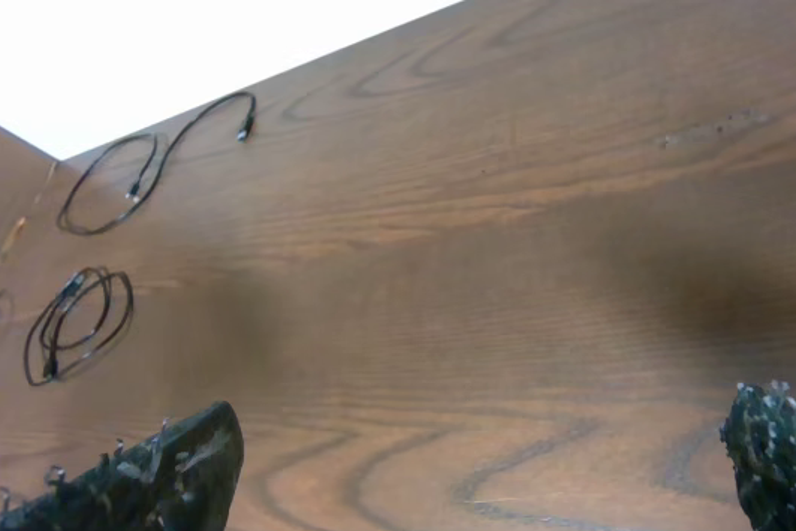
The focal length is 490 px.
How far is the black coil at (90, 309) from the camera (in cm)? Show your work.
True span ≈ 18.4 cm
Edge pixels: (26, 374), (126, 274)
Span in the image = √((126 - 26)² + (374 - 274)²) = 141 px
Depth = focal length · true span / span in the image = 490 · 18.4 / 141 = 63.9 cm
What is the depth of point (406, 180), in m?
0.506
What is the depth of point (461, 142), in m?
0.498
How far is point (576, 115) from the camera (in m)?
0.453
